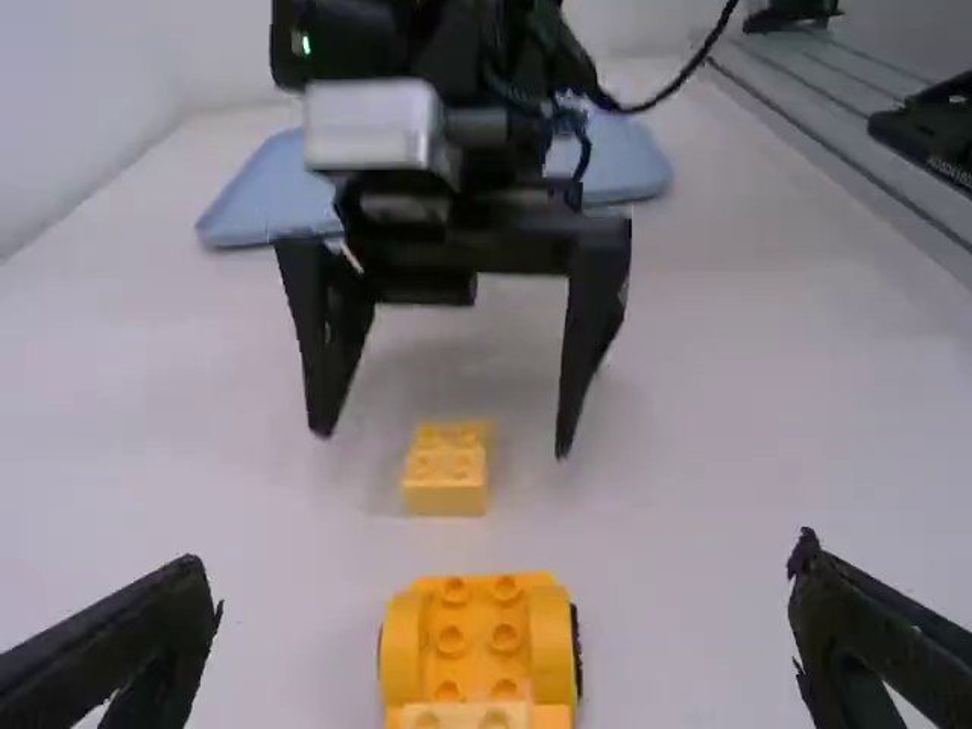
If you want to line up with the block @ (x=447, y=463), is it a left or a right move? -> left
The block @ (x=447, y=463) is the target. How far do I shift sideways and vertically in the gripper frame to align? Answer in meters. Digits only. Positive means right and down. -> -0.022, 0.068
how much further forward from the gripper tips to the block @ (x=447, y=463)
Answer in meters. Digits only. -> 0.131
